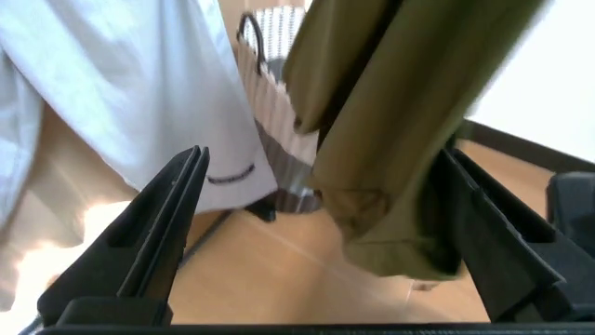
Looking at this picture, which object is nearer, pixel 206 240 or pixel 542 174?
pixel 206 240

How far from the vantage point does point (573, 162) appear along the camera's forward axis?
1.113 meters

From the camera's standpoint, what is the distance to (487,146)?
4.057 ft

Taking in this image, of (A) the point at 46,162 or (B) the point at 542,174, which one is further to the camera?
(B) the point at 542,174

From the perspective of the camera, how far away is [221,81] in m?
0.480

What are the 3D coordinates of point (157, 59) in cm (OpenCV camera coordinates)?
(-19.3, -15.4, 42.3)

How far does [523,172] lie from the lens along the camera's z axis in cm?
116.0

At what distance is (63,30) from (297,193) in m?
0.594

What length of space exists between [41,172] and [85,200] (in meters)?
0.137

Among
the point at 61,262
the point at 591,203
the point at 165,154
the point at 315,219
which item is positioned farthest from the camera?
the point at 315,219

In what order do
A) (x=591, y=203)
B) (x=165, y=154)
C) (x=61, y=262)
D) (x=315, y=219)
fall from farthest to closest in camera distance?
(x=315, y=219) → (x=61, y=262) → (x=165, y=154) → (x=591, y=203)

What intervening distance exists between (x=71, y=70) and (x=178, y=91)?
143mm

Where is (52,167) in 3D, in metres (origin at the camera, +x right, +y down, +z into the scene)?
(-0.504, -0.004, 0.623)

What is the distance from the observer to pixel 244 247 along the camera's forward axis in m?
0.882

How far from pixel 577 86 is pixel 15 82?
4.731ft

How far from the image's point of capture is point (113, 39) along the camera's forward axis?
1.300ft

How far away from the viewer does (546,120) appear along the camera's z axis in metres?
1.081

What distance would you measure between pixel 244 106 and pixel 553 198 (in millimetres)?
474

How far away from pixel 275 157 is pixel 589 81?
104.1 cm

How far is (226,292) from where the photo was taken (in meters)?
0.795

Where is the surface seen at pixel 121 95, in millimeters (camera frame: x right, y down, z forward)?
(-262, -111, 453)

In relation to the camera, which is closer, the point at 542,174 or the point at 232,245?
the point at 232,245

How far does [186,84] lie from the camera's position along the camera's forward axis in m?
0.464
